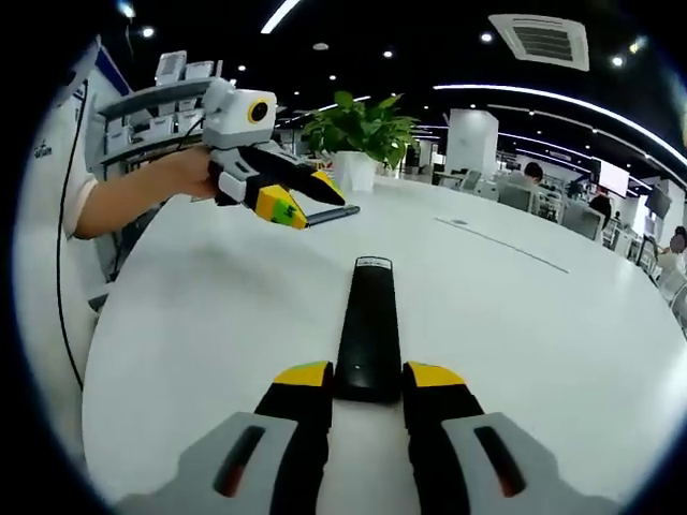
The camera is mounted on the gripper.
closest to cam between the point at (344,317) and the point at (303,384)? Reply in plain English.
The point at (344,317) and the point at (303,384) differ in depth, and the closer of them is the point at (303,384).

closest to cam between the point at (359,122) and the point at (345,279)? Reply in plain English.
The point at (359,122) and the point at (345,279) differ in depth, and the closer of them is the point at (345,279).

closest to cam between the point at (545,203) and the point at (536,380)? Reply in plain English.
The point at (545,203) and the point at (536,380) differ in depth, and the closer of them is the point at (536,380).

Quick check: how far is the point at (536,380) from the point at (303,384)? [meters] No need to be exact. Reply in plain English.
The vector from the point at (536,380) to the point at (303,384) has a length of 0.15 metres.

How far is it from the point at (344,317) over to the point at (345,279)? [meters] No need to be exact. Reply in plain English.
The real-world distance between the point at (344,317) and the point at (345,279) is approximately 0.05 metres.

dist the point at (545,203) to the point at (222,311)? [meters] No need to be exact. Reply in plain English.
The point at (545,203) and the point at (222,311) are 3.06 metres apart.

